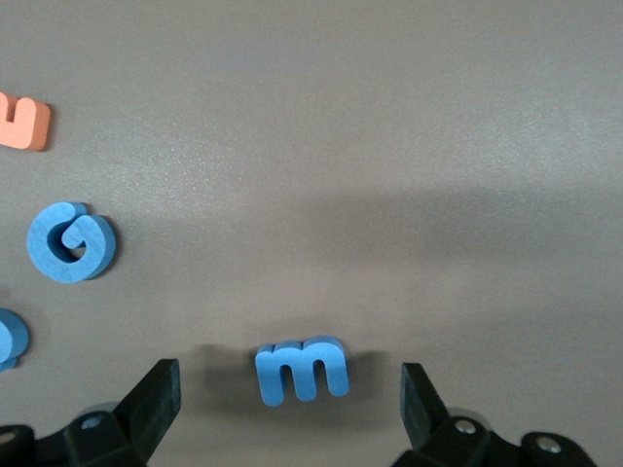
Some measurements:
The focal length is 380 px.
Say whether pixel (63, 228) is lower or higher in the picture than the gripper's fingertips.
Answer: higher
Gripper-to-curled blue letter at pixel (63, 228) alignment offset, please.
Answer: left by 9.2 centimeters, up by 6.7 centimeters
